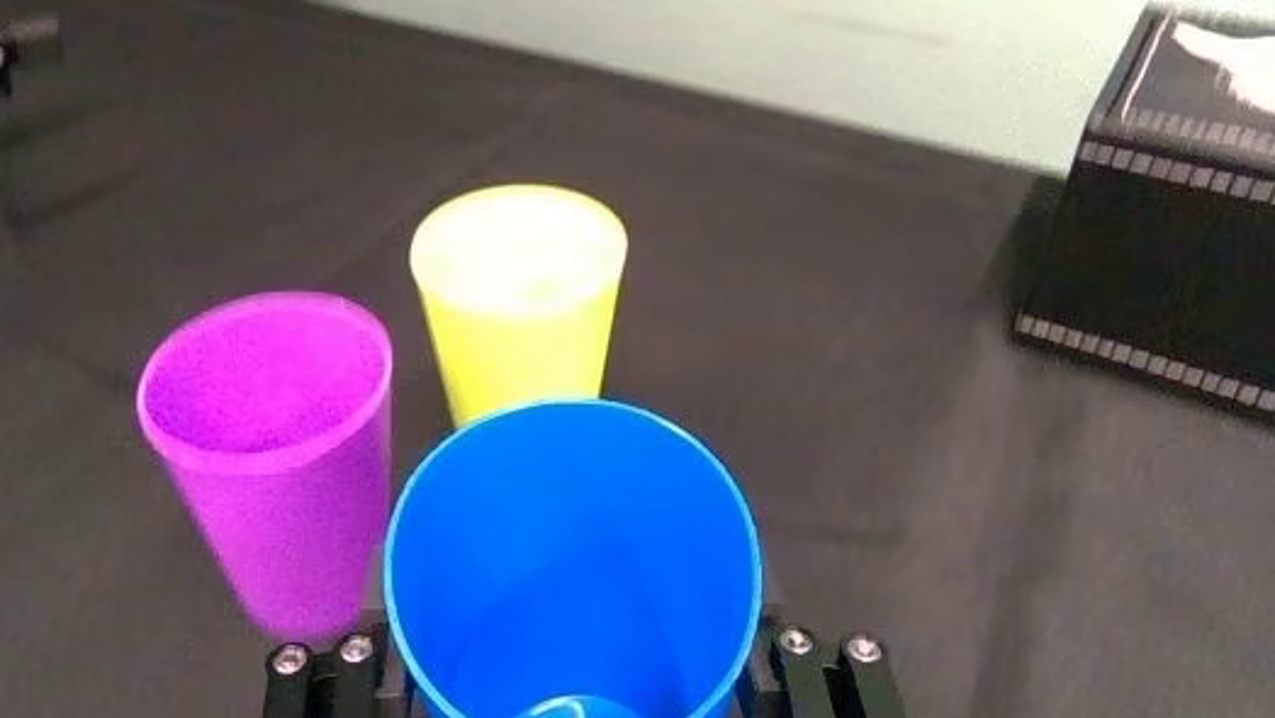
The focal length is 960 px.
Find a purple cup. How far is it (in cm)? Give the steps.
Location: (266, 393)
Opposite edges: (264, 295), (264, 626)
Size in the image = 626 - 295 = 331 px
Real size: about 9.3 cm
Depth = focal length * real size / size in the image = 960 * 9.3 / 331 = 27.0 cm
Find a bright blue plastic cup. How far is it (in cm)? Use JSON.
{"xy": [575, 556], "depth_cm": 18.2}
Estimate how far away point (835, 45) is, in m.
0.77
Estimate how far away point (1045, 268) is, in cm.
34.1
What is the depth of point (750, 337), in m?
0.37
